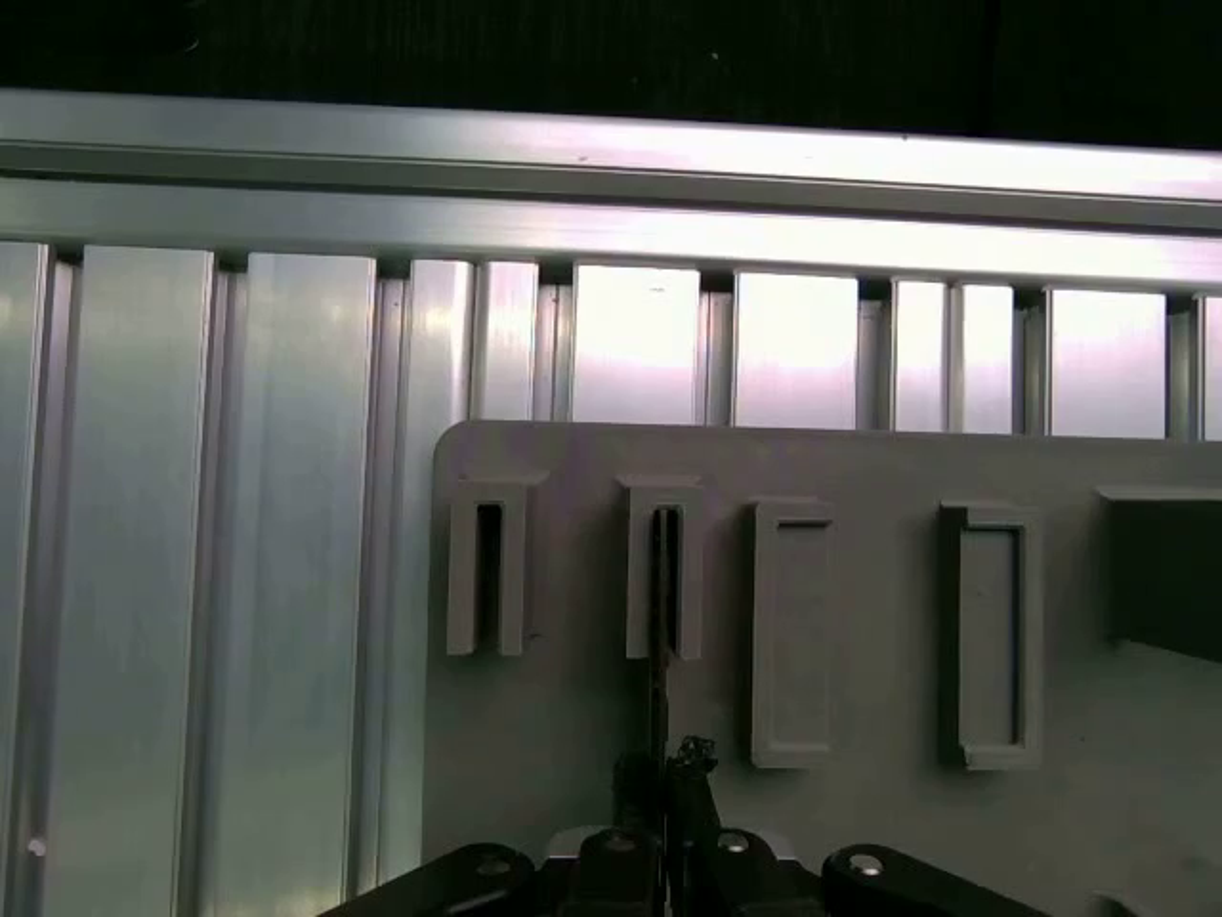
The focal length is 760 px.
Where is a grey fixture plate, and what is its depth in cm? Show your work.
Position in the image: (909, 669)
Opposite edges: (822, 857), (835, 433)
Apparent size = sqrt((835 - 822)**2 + (857 - 433)**2) = 424 px
Actual size ~ 9.9 cm
Depth = focal length * actual size / apparent size = 760 * 9.9 / 424 = 17.7 cm
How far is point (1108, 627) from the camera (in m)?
0.18
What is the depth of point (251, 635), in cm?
17.9
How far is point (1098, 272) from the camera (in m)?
0.19
